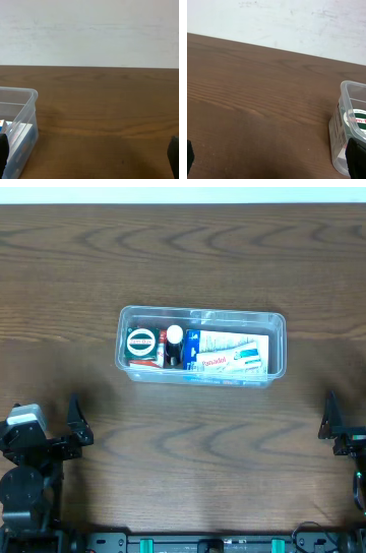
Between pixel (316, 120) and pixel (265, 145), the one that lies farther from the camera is pixel (316, 120).
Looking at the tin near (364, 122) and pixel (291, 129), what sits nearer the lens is the tin near (364, 122).
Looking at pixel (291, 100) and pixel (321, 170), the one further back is pixel (291, 100).
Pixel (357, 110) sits 0.284 metres from the camera.
